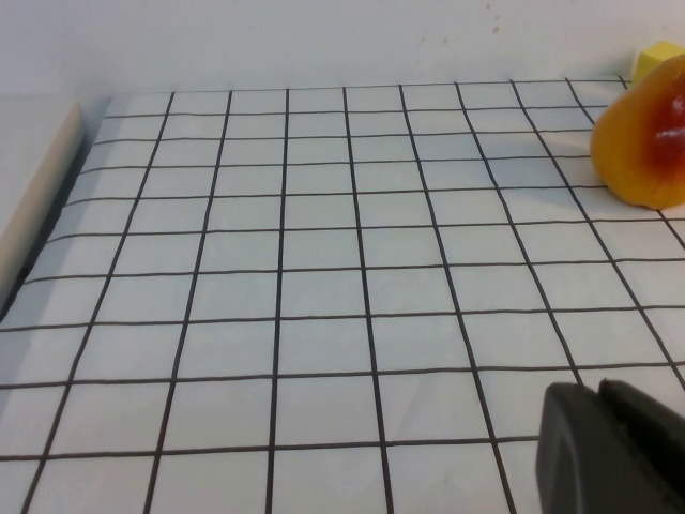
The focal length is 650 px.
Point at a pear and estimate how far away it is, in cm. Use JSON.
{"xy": [649, 144], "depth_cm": 39.9}
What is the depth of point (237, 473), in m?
0.283
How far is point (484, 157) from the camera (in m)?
0.491
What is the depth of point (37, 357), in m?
0.334
